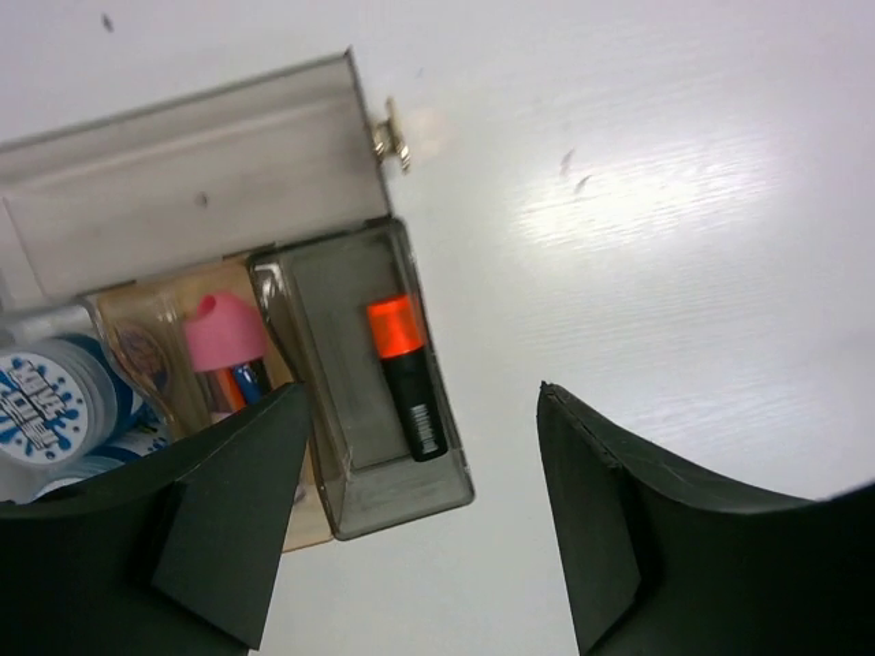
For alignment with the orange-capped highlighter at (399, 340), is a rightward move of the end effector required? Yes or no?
no
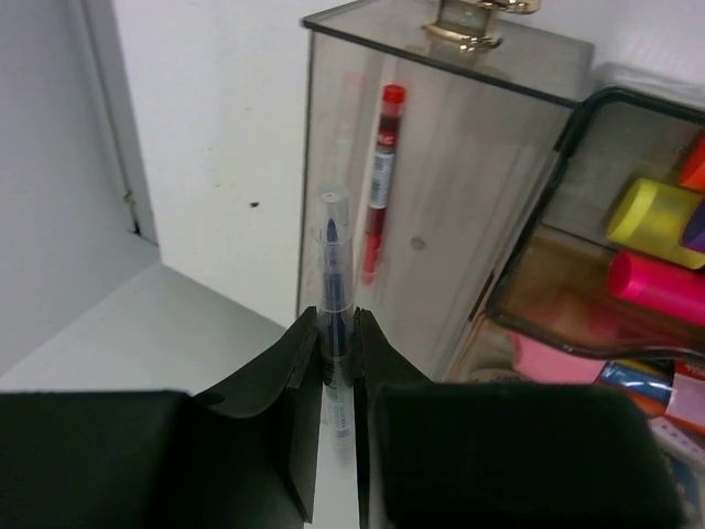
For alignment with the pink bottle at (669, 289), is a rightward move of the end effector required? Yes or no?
yes
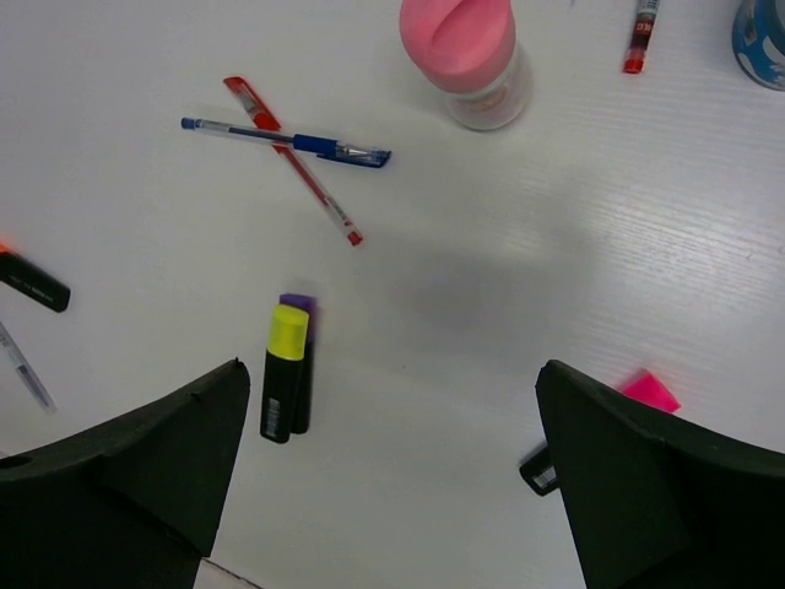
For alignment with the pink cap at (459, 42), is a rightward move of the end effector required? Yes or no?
yes
